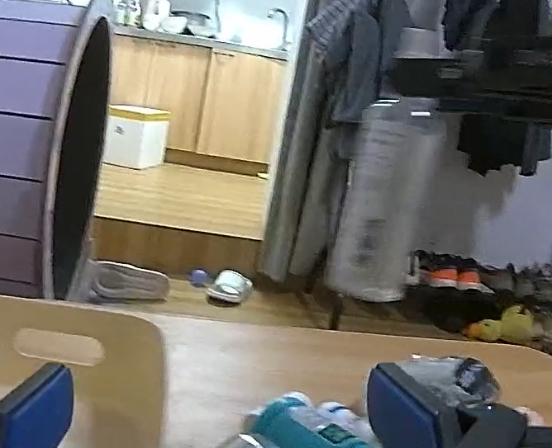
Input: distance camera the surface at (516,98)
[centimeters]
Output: About 23.0 cm.
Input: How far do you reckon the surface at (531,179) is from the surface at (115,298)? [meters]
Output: About 1.673 m.
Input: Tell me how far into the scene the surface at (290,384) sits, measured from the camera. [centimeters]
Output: About 48.2 cm.
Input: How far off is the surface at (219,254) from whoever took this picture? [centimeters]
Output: About 232.7 cm.
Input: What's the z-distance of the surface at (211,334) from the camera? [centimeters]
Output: About 54.8 cm.
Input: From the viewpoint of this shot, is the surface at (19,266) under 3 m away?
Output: Yes.
